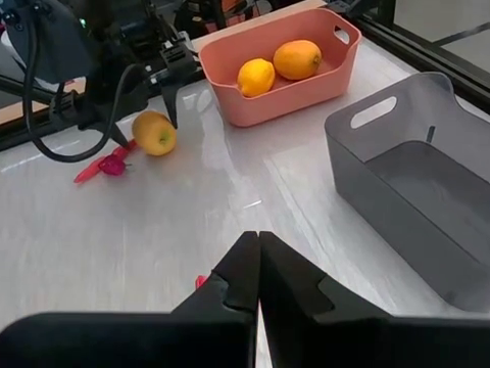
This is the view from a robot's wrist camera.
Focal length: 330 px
For the TCP to reach the orange-brown plastic bin at (279, 71), what translation is needed in the TCP frame? Round it.
Answer: Right: 7 centimetres; up: 4 centimetres; forward: 44 centimetres
Compute the depth of the dark grey bin at (441, 184) in camera coordinates. Round it.
Answer: Around 33 centimetres
Does the dark grey bin at (441, 184) appear on the left or right relative to the tool tip?
Answer: Right
